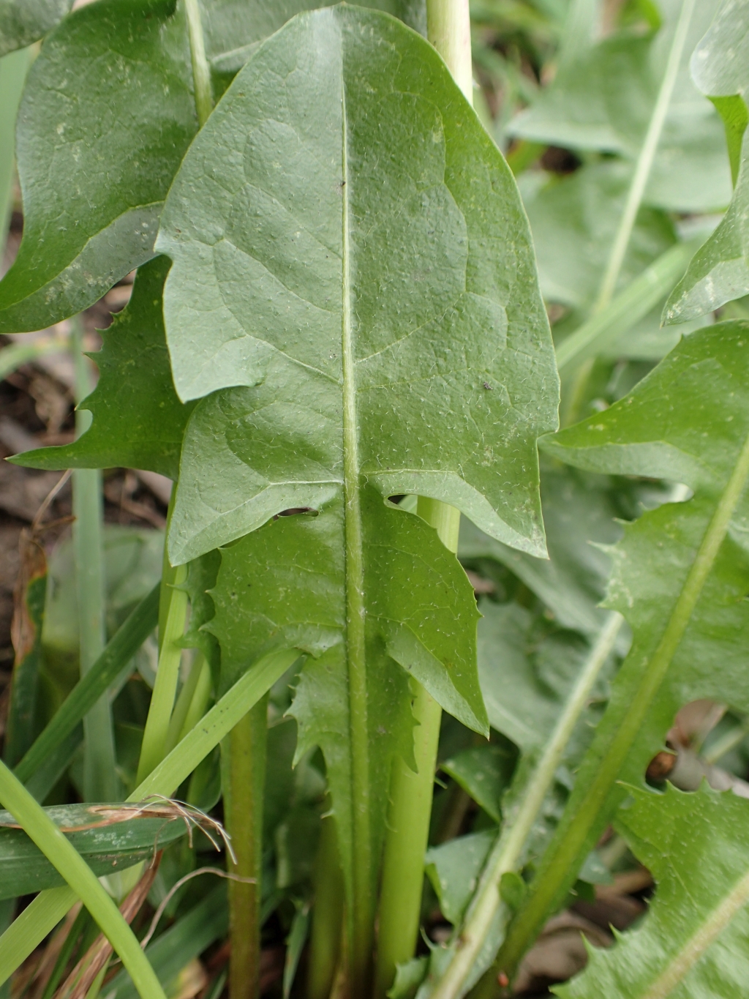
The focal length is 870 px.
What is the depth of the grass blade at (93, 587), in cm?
19.9
